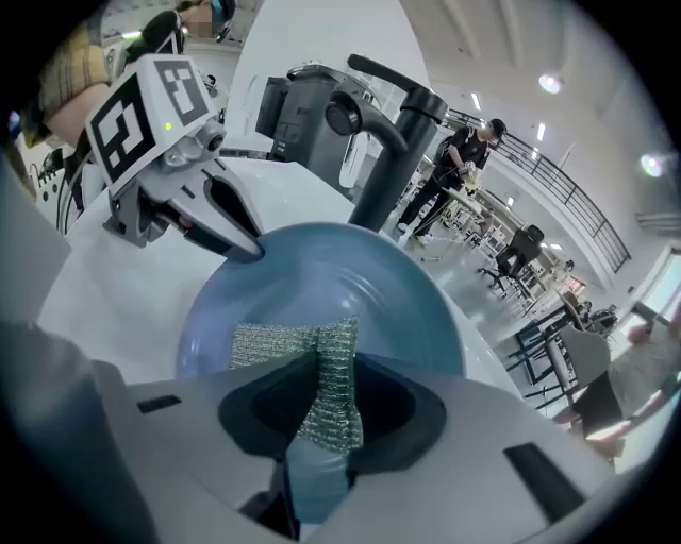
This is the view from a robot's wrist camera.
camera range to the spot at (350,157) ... 105.6 cm
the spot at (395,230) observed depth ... 174.7 cm
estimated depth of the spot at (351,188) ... 133.6 cm
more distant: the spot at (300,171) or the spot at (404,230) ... The spot at (404,230)
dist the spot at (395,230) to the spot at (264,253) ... 182.4 cm
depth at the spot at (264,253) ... 15.4 cm
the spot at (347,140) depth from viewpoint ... 93.1 cm
